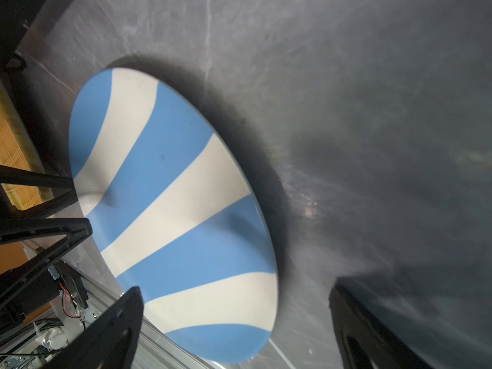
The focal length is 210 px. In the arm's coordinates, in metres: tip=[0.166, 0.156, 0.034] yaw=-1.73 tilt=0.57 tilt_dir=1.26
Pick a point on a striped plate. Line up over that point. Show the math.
Striped plate: pixel (168, 203)
Going straight down, the gripper lands at: (258, 268)
Offset right in the picture ≈ -0.070 m
Offset up in the picture ≈ 0.017 m
Picture right, in the arm's axes = (cos(yaw), sin(yaw)) = (cos(-1.73), sin(-1.73)) = (-0.159, -0.987)
Picture up, in the arm's axes = (-sin(yaw), cos(yaw)) = (0.987, -0.159)
Move = offset right × picture right + offset up × picture up = -0.070 × (-0.159, -0.987) + 0.017 × (0.987, -0.159) = (0.028, 0.066) m
Goal = tip + move = (0.166, 0.156) + (0.028, 0.066) = (0.194, 0.222) m
Distance to move = √(0.028² + 0.066²) = 0.072 m
Lined up before the move (within 0.02 m)? 0.072 ≥ 0.02, so no
